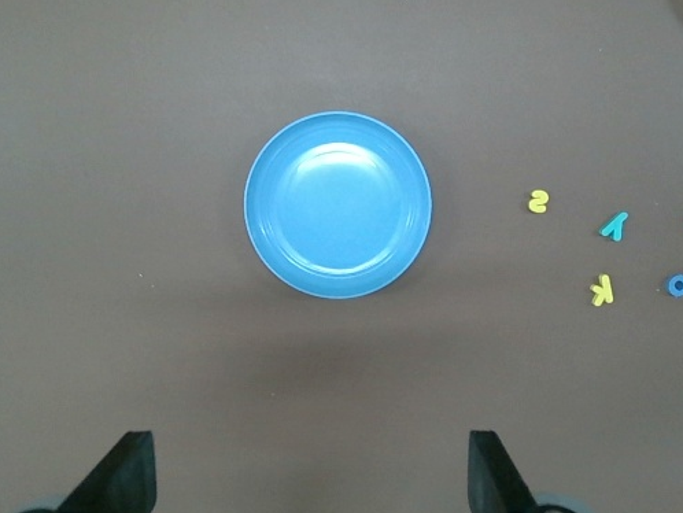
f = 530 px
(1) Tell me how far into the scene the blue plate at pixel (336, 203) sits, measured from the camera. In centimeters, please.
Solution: ~57.6 centimetres.
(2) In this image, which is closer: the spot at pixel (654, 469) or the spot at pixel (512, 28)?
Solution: The spot at pixel (512, 28).
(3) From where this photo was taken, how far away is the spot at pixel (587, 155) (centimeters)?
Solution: ~57.2 centimetres.
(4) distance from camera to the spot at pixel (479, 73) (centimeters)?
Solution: ~55.7 centimetres.
